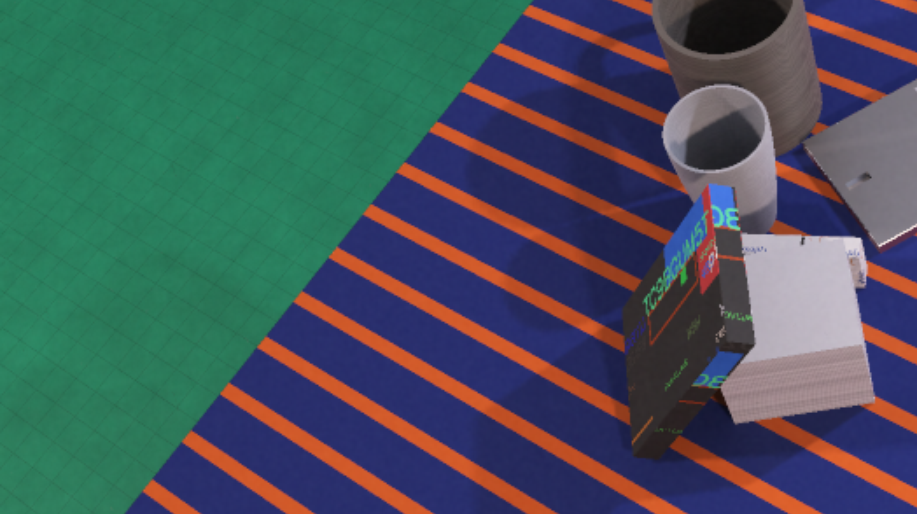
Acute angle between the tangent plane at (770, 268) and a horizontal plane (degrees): 0 deg
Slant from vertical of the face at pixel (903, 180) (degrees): 90 deg
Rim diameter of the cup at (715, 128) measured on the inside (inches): 2.3 inches
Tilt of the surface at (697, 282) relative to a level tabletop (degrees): 57 deg
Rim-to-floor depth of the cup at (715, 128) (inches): 3.6 inches
